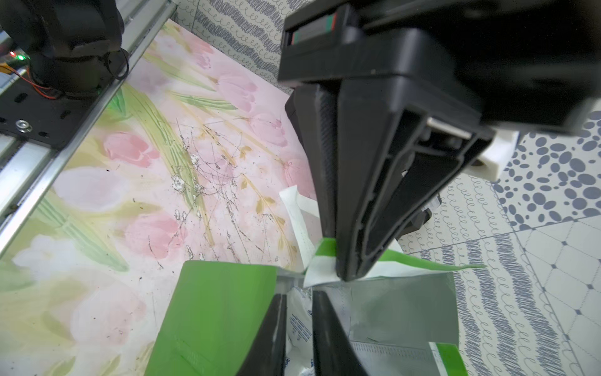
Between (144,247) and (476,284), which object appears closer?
(144,247)

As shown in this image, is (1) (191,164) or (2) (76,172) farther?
(1) (191,164)

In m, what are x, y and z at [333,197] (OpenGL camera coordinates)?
(0.015, -0.005, -0.088)

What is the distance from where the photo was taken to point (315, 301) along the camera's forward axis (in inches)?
3.42

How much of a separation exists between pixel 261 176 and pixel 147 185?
19.8 cm

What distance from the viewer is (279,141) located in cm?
51.3

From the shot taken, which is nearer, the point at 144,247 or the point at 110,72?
the point at 144,247

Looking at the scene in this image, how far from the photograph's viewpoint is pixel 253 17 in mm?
503

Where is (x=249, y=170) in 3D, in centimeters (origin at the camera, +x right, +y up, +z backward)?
(-9.9, 2.4, -42.9)

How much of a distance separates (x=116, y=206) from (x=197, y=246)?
11.4cm

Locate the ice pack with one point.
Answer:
(299, 326)

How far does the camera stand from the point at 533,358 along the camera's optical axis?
37.8 cm

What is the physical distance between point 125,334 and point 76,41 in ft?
1.010

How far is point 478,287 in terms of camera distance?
466 mm

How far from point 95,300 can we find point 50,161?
0.558 ft

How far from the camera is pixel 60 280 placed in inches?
9.01

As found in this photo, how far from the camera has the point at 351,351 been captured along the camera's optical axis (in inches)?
2.50

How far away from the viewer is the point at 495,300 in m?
0.440
